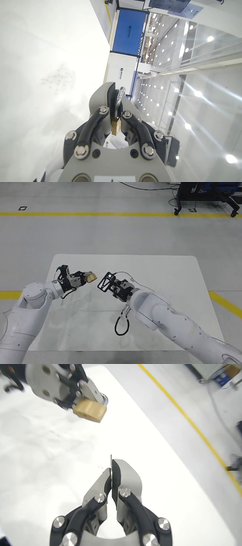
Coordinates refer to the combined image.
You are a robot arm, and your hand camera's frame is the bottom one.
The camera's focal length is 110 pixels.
Let's figure out how wide the brass lock seen at (90, 410) is. (in centimetres) Round it.
3
Checking: how far is the brass lock seen at (90, 410) from my camera right now? (in centimetres) Round it.
16
